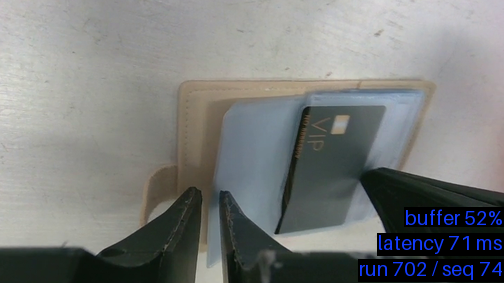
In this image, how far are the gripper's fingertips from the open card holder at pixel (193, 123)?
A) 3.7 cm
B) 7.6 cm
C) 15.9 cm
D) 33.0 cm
A)
